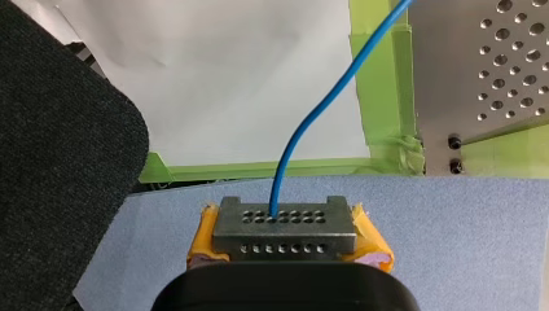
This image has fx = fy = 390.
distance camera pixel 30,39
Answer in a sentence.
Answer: Measured from the camera, pixel 30,39 is 14.5 in away.
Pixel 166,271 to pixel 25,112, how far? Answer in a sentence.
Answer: The estimated distance from pixel 25,112 to pixel 166,271 is 11.1 in.
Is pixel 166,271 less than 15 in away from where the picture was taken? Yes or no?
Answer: no
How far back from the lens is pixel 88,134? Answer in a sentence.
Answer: The picture puts pixel 88,134 at a depth of 15.6 in.
